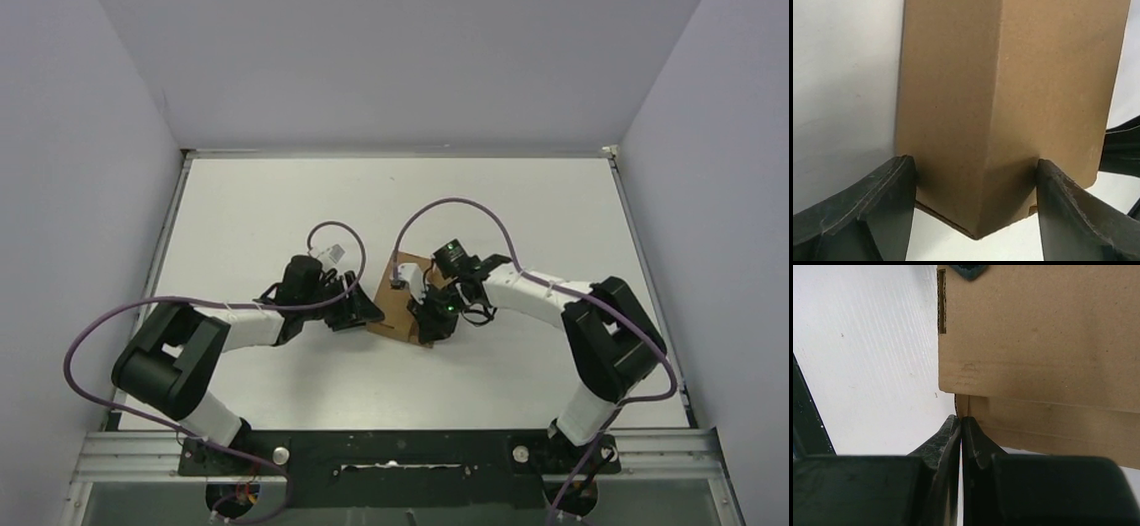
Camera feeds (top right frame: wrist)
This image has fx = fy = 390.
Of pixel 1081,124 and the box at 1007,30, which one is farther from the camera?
pixel 1081,124
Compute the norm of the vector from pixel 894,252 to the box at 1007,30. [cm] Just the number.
7.9
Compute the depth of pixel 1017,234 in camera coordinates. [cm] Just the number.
25.0
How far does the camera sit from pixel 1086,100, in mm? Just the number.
170
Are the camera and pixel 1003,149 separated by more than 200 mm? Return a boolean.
false
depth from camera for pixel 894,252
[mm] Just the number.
123
